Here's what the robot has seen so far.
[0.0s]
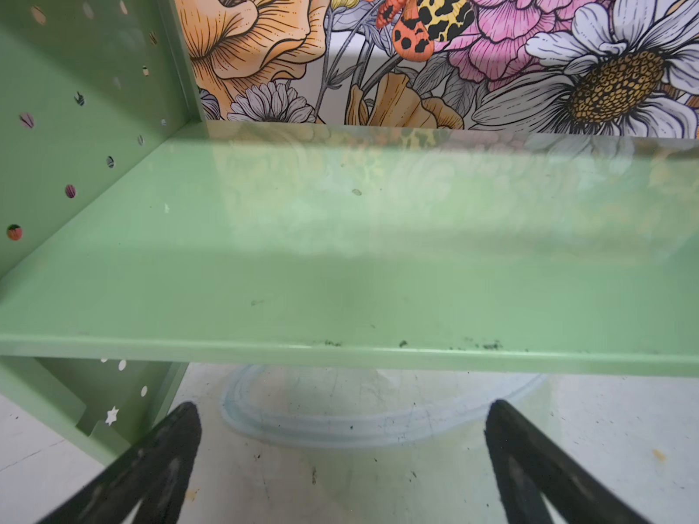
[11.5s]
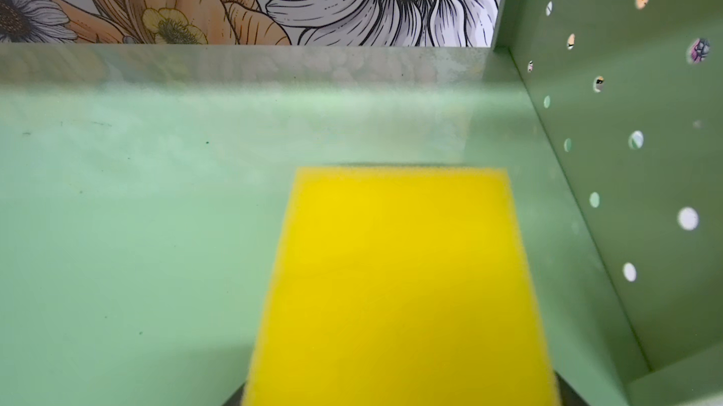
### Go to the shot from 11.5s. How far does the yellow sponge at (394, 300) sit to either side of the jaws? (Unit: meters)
About 0.002 m left.

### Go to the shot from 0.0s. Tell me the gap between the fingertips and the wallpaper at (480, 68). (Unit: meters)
I estimate 0.418 m.

